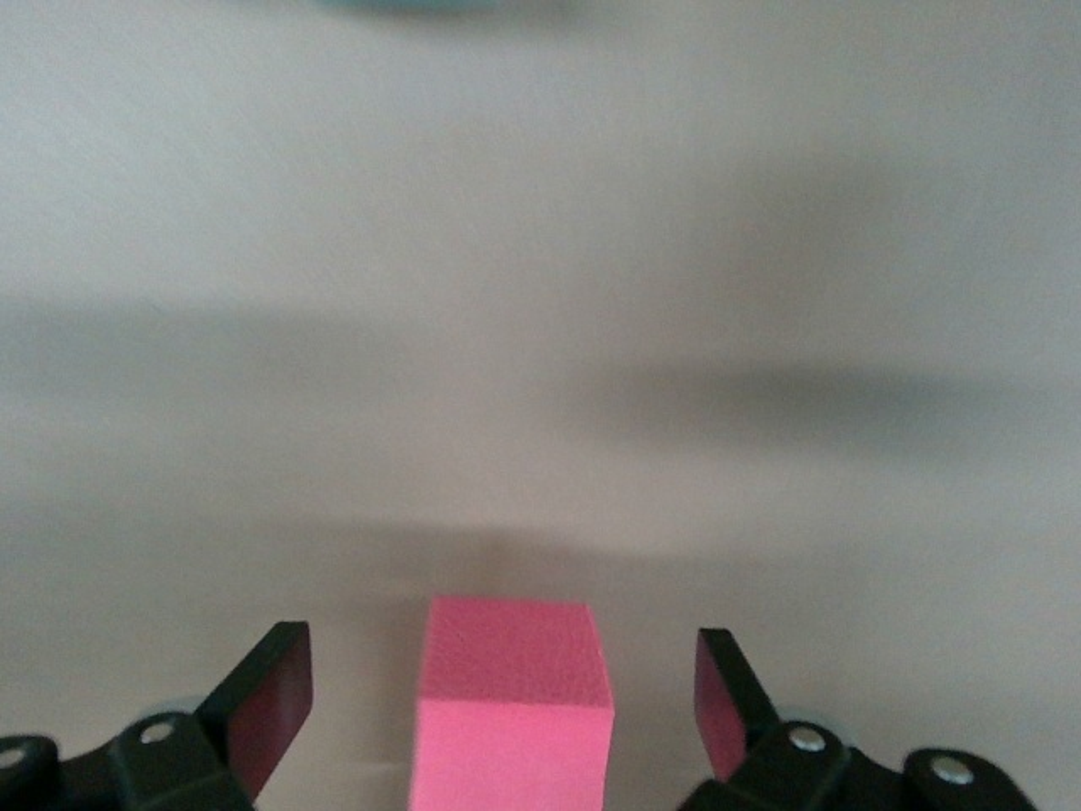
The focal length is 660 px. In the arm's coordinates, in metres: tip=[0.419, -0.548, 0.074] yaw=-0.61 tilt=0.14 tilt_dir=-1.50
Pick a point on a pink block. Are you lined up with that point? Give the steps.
Pink block: at (510, 708)
Where the gripper would land: (498, 536)
Gap right in the picture ≈ 0.001 m
Gap up in the picture ≈ -0.019 m
Picture right, in the arm's axes = (cos(yaw), sin(yaw)) = (cos(-0.61), sin(-0.61)) = (0.820, -0.573)
Picture up, in the arm's axes = (-sin(yaw), cos(yaw)) = (0.573, 0.820)
Move = gap right × picture right + gap up × picture up = 0.001 × (0.820, -0.573) + (-0.019) × (0.573, 0.820) = (-0.010, -0.016) m
Target = tip + move = (0.419, -0.548) + (-0.010, -0.016) = (0.409, -0.564) m
Distance to move = √((-0.010)² + (-0.016)²) = 0.019 m
Lined up (within 0.02 m)? 0.019 < 0.02, so yes
